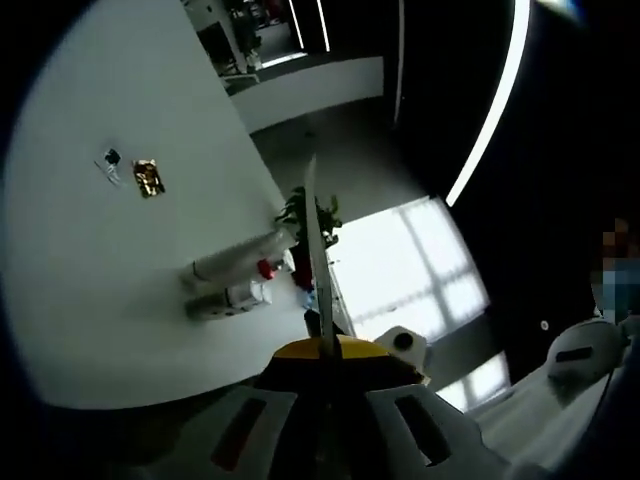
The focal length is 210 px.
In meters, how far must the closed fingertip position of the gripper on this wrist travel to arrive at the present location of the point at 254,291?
0.162

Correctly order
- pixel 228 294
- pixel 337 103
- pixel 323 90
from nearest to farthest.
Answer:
pixel 228 294
pixel 323 90
pixel 337 103

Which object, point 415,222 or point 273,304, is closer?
point 273,304

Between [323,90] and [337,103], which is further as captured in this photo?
[337,103]

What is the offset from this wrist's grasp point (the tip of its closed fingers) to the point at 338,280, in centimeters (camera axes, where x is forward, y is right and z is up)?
(238.7, 16.9, -43.9)

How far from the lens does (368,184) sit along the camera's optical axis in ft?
9.412

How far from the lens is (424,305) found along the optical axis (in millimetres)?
2246

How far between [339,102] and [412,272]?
8.505 feet

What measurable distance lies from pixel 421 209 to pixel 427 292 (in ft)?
3.690

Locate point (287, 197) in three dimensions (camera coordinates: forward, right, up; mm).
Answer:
(2907, -521, 593)

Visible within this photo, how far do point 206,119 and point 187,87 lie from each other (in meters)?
0.137

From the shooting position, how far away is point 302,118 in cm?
341.5

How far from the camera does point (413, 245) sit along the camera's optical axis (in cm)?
253.1

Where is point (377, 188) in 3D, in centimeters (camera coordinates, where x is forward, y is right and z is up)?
(283.9, 73.9, 71.5)

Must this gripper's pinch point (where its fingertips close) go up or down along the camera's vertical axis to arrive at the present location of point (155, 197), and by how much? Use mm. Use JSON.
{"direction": "up", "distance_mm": 117}

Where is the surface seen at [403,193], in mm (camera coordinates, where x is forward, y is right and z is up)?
(2781, 1106, 648)

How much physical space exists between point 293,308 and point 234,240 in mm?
448

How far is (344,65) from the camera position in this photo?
82.99 inches

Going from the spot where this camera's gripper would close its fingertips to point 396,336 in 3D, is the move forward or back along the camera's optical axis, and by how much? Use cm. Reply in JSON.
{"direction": "forward", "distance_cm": 12.1}

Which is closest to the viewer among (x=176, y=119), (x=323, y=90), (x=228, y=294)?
(x=228, y=294)

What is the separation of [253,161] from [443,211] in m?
2.598

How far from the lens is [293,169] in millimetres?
3053

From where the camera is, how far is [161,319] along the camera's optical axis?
19.6 cm

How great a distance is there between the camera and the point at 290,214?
3.464 ft

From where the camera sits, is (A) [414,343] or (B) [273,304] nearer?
(A) [414,343]

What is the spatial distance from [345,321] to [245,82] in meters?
2.666

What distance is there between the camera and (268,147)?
324.8cm
